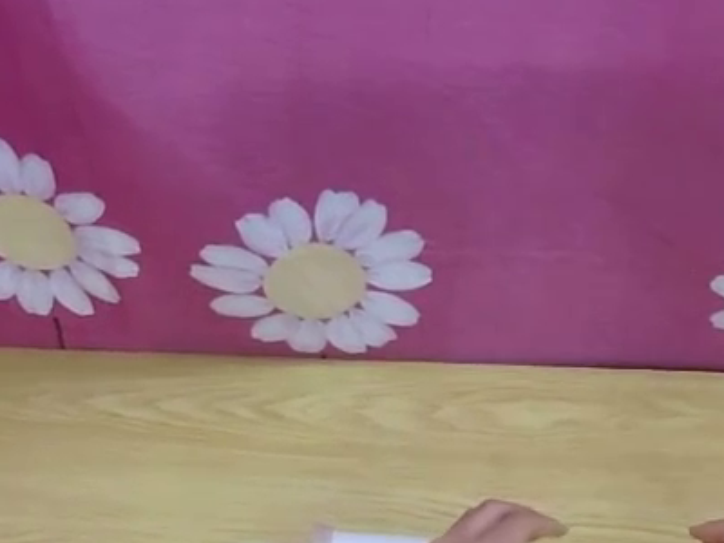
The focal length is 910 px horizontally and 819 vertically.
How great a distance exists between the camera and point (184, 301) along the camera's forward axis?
73.1 cm

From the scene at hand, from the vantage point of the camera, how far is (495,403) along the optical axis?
72.7 cm

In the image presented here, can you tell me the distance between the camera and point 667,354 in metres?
0.756

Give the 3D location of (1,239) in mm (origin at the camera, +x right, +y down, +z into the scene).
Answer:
(-283, -28, 705)

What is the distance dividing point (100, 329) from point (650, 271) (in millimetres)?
450

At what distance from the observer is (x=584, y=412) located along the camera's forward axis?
71.9cm

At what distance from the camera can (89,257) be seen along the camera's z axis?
70.1 centimetres

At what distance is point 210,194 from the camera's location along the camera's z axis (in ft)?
2.136

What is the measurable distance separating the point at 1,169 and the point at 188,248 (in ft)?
0.495

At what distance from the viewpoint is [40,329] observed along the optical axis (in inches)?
30.43

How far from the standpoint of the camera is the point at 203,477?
0.671m

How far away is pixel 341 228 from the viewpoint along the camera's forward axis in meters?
0.679

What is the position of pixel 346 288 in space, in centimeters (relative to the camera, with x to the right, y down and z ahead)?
(-1.3, 1.4, 71.2)

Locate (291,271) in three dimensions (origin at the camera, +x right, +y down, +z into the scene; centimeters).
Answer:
(-5.5, 0.0, 69.8)
